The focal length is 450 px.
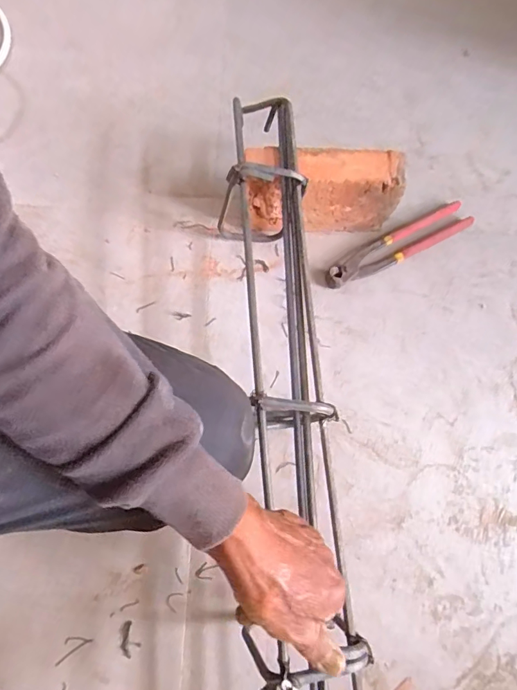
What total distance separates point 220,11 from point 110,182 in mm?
393

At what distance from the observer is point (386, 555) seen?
18.85 inches

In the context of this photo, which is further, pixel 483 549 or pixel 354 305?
pixel 354 305

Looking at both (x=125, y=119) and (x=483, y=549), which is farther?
(x=125, y=119)

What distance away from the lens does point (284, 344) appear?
555 millimetres

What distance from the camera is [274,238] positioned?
1.969 ft

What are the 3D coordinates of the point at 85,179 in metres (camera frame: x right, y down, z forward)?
(-0.238, -0.226, 0.617)

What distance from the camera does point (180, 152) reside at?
0.655 m

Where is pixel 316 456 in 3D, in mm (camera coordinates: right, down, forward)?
(52, 101, 405)

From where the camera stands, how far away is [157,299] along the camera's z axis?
0.561 metres

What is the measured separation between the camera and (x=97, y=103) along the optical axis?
67.3cm

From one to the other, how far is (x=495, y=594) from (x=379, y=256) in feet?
1.336

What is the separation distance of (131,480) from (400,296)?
0.445 metres

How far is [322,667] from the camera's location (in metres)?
0.306

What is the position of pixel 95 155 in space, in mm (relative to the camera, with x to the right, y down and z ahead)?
(-231, -267, 640)

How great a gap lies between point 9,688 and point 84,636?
0.253ft

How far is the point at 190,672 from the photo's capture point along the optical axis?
1.409 ft

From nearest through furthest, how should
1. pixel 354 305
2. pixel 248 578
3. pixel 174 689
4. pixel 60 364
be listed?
pixel 60 364
pixel 248 578
pixel 174 689
pixel 354 305

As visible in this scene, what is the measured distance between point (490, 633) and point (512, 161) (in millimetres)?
623

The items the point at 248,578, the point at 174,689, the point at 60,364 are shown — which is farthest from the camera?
the point at 174,689

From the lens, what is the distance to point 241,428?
1.144 feet

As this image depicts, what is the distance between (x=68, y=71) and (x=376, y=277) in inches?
21.57

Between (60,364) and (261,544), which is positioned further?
(261,544)
